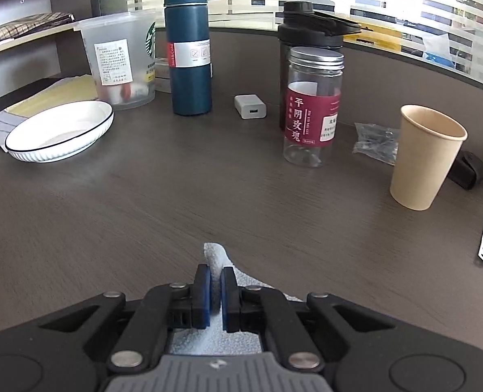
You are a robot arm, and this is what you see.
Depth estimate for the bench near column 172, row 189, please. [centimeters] 31.1 centimeters
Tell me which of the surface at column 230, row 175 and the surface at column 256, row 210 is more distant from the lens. The surface at column 230, row 175
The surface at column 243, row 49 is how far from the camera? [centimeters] 48.8 centimeters
